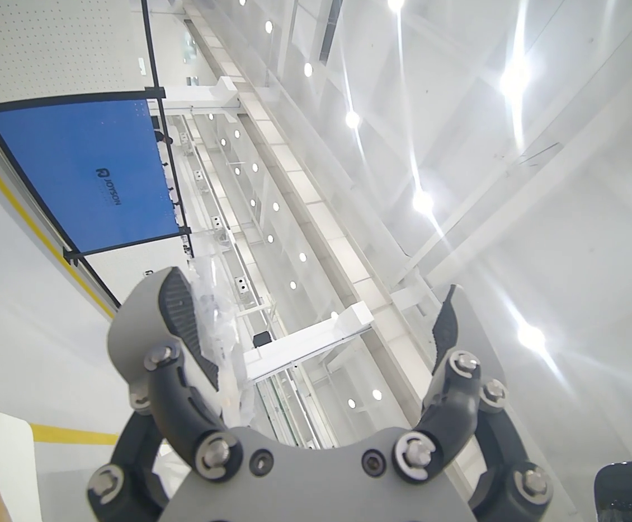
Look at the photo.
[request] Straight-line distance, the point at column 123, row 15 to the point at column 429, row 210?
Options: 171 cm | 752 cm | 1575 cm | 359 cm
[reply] 752 cm
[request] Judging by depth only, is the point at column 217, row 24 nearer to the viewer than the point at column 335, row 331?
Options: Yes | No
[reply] No
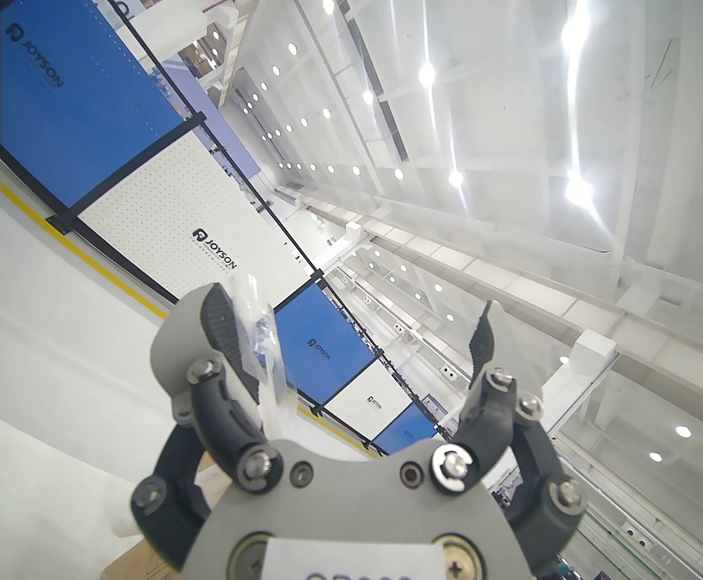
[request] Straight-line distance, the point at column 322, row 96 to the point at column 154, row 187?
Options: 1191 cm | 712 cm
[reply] 1191 cm
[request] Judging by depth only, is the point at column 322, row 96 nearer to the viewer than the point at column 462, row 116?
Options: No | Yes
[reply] No
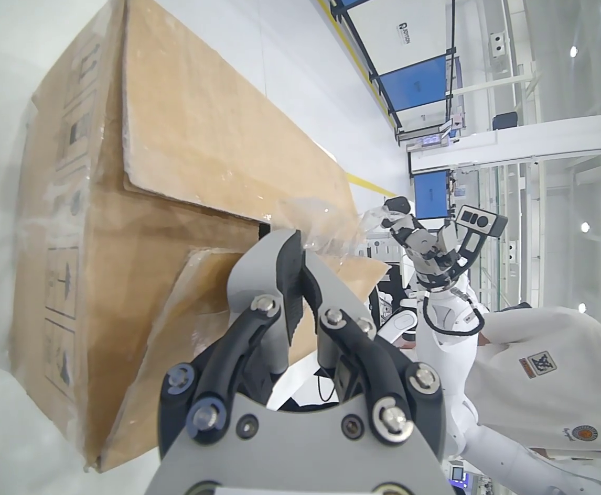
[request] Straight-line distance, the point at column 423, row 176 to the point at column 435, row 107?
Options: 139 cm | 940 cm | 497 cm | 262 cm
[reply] 262 cm
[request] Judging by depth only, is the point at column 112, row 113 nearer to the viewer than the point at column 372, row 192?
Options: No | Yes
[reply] Yes
